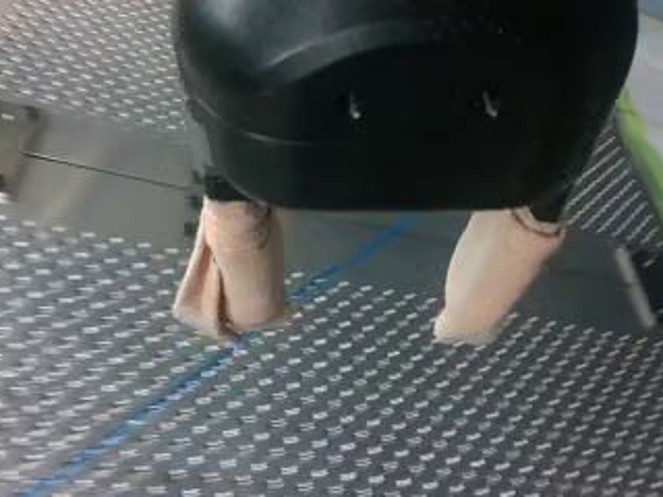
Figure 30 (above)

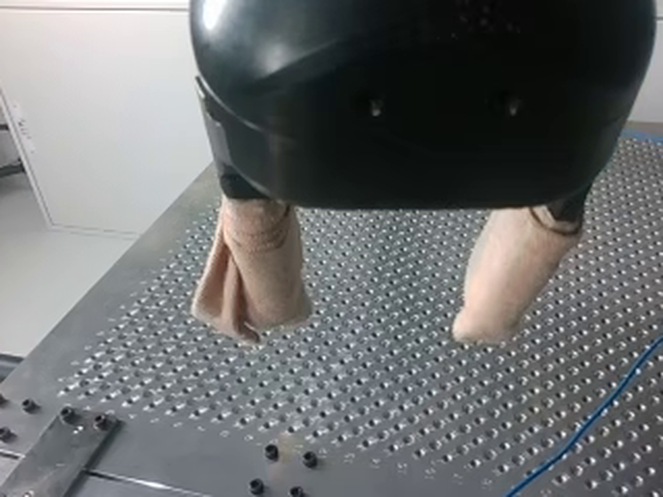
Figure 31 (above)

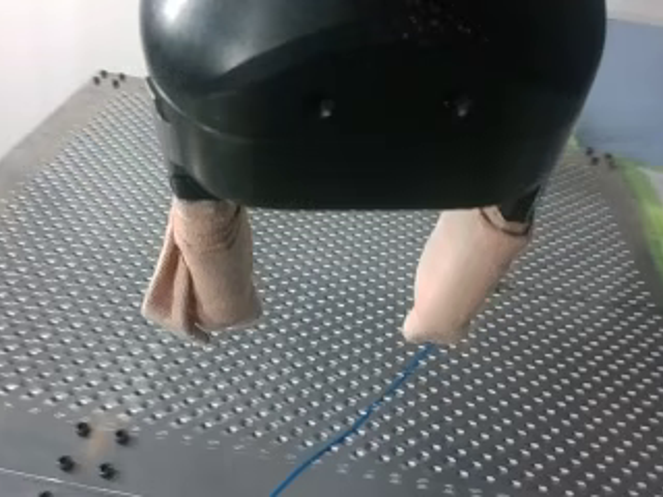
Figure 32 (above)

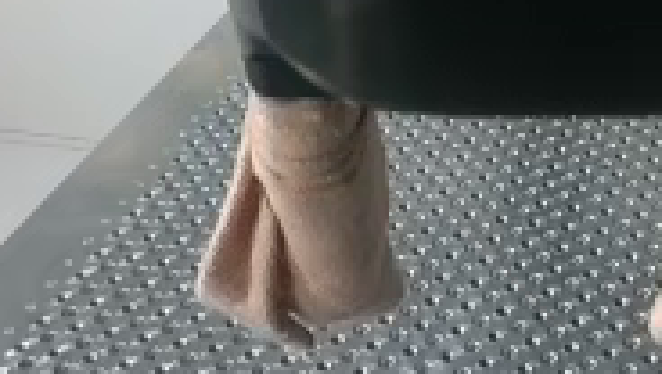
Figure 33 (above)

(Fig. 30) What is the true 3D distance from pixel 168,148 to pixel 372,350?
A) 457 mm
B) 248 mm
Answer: B
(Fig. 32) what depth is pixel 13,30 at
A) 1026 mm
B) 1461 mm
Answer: B
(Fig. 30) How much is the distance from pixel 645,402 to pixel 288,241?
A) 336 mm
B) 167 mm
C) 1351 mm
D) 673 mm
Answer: A
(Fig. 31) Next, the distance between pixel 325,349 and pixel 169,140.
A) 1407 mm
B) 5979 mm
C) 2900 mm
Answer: A
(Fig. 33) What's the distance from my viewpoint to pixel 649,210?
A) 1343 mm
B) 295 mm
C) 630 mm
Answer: C
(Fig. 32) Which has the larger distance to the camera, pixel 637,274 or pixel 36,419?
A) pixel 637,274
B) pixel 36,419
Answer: A
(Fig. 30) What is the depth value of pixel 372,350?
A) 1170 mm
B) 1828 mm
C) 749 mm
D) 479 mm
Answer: D
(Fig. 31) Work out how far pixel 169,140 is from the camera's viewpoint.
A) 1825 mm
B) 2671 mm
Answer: A
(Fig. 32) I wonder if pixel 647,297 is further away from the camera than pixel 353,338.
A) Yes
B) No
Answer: A
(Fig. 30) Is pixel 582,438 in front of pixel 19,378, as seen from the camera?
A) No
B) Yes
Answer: A
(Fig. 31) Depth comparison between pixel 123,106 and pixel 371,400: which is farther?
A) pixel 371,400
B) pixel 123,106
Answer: B
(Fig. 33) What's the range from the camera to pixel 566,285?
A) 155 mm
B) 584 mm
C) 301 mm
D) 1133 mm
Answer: B
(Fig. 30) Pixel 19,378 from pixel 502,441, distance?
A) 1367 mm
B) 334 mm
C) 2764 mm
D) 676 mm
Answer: B
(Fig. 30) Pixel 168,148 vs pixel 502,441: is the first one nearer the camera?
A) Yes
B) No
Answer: B
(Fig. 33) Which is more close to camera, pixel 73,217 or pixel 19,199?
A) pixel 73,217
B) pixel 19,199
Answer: A
